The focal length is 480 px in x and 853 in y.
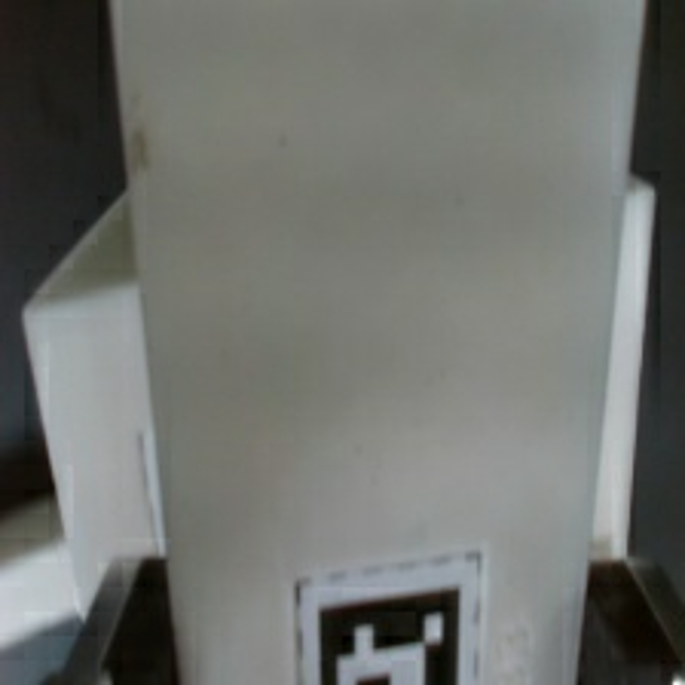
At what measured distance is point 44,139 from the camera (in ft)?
0.687

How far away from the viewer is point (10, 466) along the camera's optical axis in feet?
0.776

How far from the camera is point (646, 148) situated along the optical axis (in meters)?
0.231

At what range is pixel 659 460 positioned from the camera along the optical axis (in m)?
0.266

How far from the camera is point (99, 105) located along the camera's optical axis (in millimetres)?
208

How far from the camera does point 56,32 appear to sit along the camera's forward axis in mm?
202

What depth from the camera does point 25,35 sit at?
0.201 metres

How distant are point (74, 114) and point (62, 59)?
0.043ft

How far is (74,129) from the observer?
0.210 meters

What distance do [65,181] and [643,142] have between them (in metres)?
0.266

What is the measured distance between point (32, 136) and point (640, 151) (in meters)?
0.277

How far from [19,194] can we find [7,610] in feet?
0.340

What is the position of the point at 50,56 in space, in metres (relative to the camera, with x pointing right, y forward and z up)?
(-0.125, 0.203, 0.066)

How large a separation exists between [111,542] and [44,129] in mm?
142

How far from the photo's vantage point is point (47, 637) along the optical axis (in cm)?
25.3

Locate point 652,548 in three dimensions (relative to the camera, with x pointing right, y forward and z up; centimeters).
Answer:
(17.4, 27.7, -6.8)

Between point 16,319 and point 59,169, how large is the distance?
47 millimetres

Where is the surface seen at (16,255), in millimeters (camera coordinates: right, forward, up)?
(-149, 218, 21)
